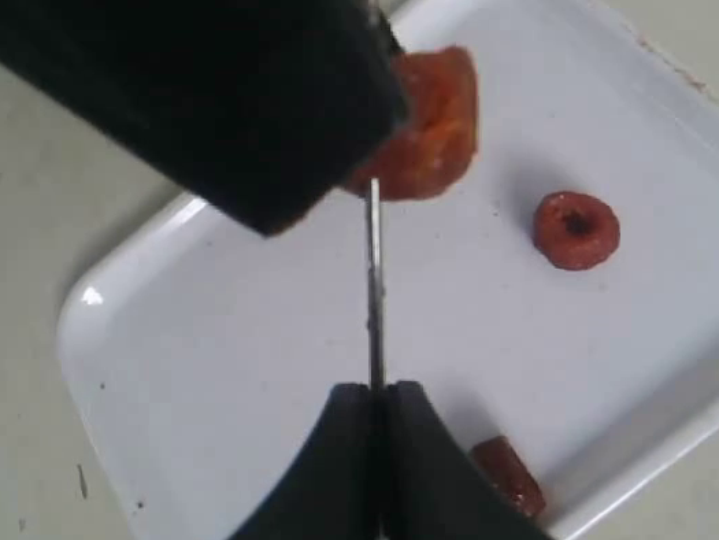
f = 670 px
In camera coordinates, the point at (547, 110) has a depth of 255 mm.
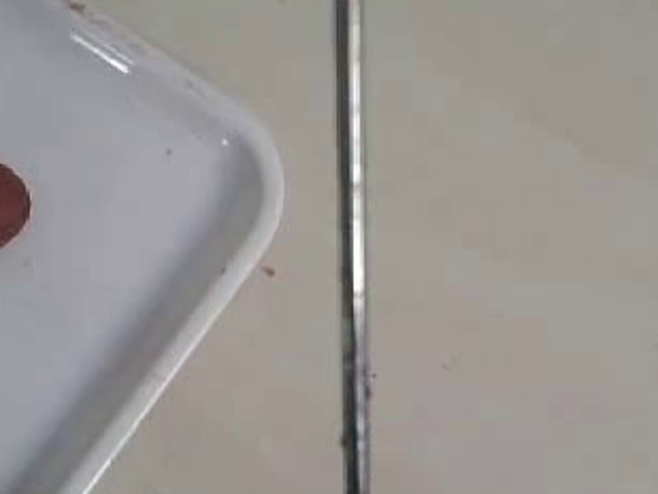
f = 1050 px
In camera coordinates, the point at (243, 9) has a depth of 325 mm.
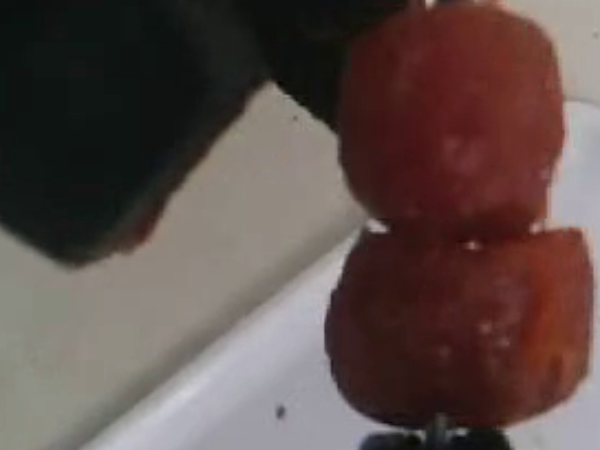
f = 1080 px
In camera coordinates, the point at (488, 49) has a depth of 105 mm.
